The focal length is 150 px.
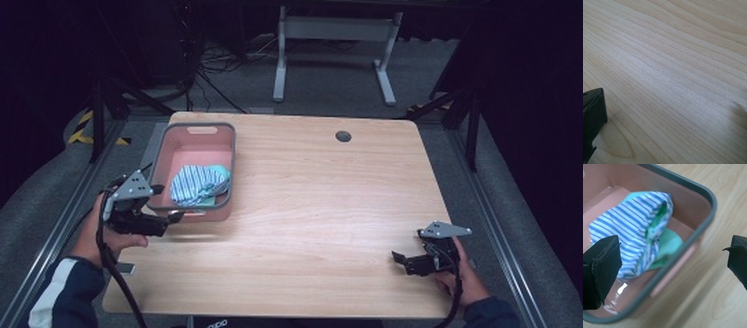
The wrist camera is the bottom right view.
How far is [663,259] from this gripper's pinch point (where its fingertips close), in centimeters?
12.1

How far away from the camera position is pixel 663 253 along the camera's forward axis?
23.2 cm

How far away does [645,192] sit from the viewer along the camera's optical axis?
0.229 m

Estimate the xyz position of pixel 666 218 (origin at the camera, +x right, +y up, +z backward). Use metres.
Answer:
(0.002, 0.040, -0.216)

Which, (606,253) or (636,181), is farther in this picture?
(636,181)

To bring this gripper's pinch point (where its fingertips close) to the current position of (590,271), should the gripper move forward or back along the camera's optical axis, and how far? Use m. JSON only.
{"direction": "back", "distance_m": 0.044}

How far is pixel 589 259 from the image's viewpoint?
7.1 centimetres

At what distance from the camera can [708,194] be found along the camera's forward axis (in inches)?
7.15

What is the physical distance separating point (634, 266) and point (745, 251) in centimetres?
15.1

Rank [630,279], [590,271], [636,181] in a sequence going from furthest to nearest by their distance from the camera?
[636,181] > [630,279] > [590,271]

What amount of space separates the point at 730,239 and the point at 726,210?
0.064 metres

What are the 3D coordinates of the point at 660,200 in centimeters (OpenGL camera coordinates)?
(-0.7, 6.6, -21.6)

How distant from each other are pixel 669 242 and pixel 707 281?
0.085 m

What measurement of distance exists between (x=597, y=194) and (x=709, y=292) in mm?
299

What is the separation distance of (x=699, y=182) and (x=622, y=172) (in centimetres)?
16.1

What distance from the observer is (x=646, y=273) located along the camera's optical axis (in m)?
0.233

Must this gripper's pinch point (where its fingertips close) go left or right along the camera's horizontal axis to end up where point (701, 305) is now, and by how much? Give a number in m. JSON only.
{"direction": "right", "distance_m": 0.041}

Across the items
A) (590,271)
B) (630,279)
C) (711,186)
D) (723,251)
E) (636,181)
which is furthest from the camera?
(711,186)

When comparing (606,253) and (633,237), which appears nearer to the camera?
(606,253)

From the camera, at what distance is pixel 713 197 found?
0.587ft

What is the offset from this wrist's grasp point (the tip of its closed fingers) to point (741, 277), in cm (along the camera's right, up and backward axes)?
(3.7, -1.7, 2.2)

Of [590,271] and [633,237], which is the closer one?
[590,271]

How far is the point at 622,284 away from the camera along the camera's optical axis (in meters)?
0.228

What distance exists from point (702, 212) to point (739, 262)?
0.137 metres

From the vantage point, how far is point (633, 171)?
0.266 metres

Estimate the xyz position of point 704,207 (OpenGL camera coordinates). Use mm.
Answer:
(54, 53, -205)

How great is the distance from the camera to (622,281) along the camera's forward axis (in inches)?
9.08
